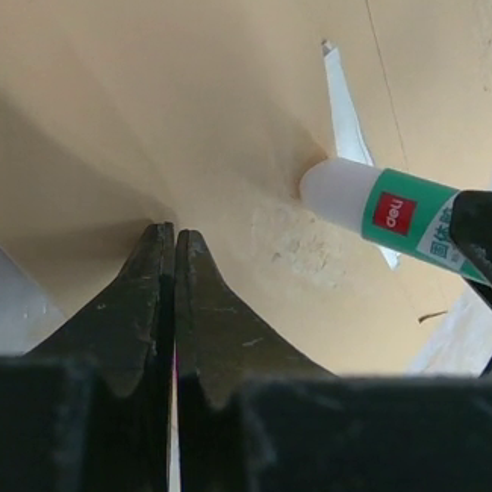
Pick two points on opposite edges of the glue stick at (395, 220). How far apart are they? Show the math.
Physical size ≈ 1.9 cm
Edges: (386, 247), (412, 176)
Size in pixels = √((412 − 386)² + (247 − 176)²) = 76 px
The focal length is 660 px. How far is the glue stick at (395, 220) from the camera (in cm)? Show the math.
Depth = focal length × physical size / size in pixels = 660 × 1.9 / 76 = 16.5 cm
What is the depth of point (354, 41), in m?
0.173
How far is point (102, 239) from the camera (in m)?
0.141
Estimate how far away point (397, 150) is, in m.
0.204
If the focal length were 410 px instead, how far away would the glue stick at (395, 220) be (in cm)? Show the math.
Depth = focal length × physical size / size in pixels = 410 × 1.9 / 76 = 10.2 cm
